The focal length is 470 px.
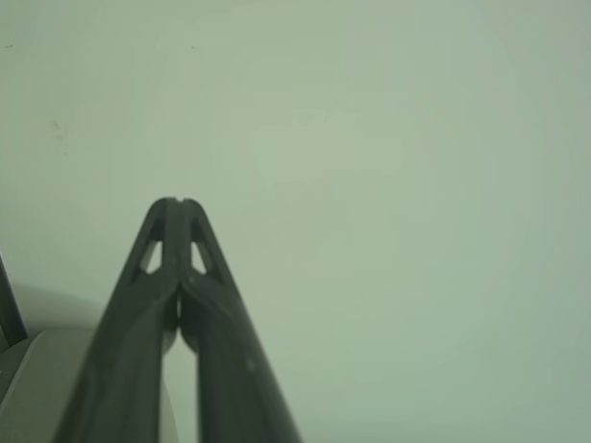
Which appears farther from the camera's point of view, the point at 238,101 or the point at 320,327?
the point at 320,327

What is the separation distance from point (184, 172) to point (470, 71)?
400 mm

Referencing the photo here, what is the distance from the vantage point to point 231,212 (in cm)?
72.4

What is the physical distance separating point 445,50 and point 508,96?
0.109m

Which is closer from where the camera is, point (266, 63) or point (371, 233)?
point (266, 63)

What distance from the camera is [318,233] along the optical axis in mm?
758

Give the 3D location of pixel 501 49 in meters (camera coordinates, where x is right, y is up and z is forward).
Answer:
(0.253, 0.217, 0.652)

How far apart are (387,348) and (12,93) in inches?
29.29

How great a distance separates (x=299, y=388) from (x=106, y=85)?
648mm

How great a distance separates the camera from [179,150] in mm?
663

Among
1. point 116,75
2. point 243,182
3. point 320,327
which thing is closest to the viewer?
point 116,75

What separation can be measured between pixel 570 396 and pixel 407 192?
52.6 cm

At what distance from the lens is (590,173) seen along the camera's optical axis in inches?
29.62

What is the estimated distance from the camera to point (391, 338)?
875 mm

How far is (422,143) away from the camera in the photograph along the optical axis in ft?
2.311

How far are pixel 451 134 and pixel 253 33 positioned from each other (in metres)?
0.304

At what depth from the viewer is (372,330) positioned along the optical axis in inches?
33.99

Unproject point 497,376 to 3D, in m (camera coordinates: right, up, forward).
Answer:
(0.332, -0.261, 0.902)

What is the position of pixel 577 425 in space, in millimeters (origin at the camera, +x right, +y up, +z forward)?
(501, -370, 996)

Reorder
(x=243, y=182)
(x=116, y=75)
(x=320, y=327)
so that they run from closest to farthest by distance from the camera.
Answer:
(x=116, y=75) → (x=243, y=182) → (x=320, y=327)

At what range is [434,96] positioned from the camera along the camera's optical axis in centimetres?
67.1

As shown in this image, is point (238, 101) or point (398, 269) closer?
point (238, 101)

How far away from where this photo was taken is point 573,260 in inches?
31.45
